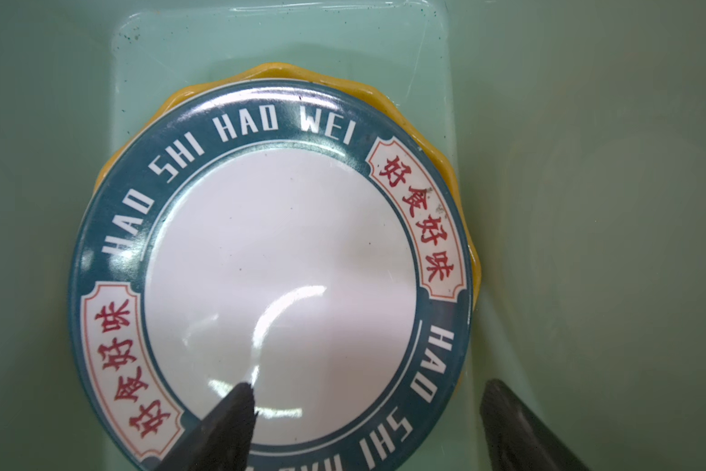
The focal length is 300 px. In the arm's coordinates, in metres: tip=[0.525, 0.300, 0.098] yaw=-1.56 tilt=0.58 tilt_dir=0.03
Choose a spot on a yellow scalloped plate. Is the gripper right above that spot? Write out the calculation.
Yellow scalloped plate: pixel (374, 96)
Where the gripper would land: (365, 350)
Gap right in the image ≈ 0.004 m
Gap up in the image ≈ 0.115 m
Image right, in the arm's axes = (cos(yaw), sin(yaw)) = (cos(-1.56), sin(-1.56)) = (0.011, -1.000)
Image up, in the arm's axes = (-sin(yaw), cos(yaw)) = (1.000, 0.011)
Move = gap right · image right + gap up · image up = 0.004 · (0.011, -1.000) + 0.115 · (1.000, 0.011) = (0.115, -0.003) m
Target = tip + move = (0.525, 0.300) + (0.115, -0.003) = (0.640, 0.297) m
Length of the move = √(0.115² + (-0.003)²) = 0.115 m
Lined up (within 0.02 m)? 0.115 ≥ 0.02, so no
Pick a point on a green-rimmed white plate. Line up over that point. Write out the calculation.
Green-rimmed white plate: pixel (271, 289)
Where the gripper would land: (365, 350)
Gap right in the image ≈ -0.047 m
Gap up in the image ≈ 0.028 m
Image right, in the arm's axes = (cos(yaw), sin(yaw)) = (cos(-1.56), sin(-1.56)) = (0.011, -1.000)
Image up, in the arm's axes = (-sin(yaw), cos(yaw)) = (1.000, 0.011)
Move = gap right · image right + gap up · image up = -0.047 · (0.011, -1.000) + 0.028 · (1.000, 0.011) = (0.027, 0.047) m
Target = tip + move = (0.525, 0.300) + (0.027, 0.047) = (0.552, 0.347) m
Length of the move = √(0.027² + 0.047²) = 0.054 m
Lined up already (within 0.02 m)? 0.054 ≥ 0.02, so no
